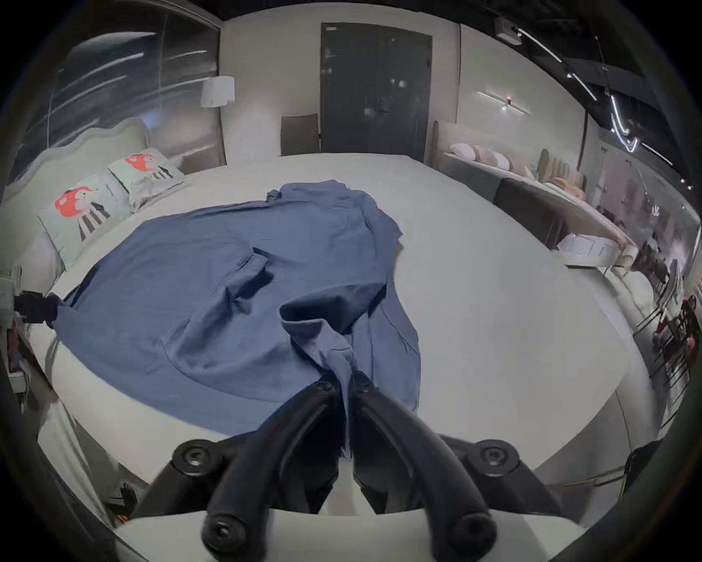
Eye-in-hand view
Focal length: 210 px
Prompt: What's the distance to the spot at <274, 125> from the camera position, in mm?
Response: I'd say 2060 millimeters.

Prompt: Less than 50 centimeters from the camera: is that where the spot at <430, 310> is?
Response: yep

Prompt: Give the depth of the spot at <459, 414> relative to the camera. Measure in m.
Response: Roughly 0.123 meters from the viewpoint.

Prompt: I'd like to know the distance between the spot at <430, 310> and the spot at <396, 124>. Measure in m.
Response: Close to 2.990 meters.

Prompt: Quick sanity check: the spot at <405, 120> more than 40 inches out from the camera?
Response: yep

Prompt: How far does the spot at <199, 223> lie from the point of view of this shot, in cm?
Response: Its depth is about 33.9 centimeters.

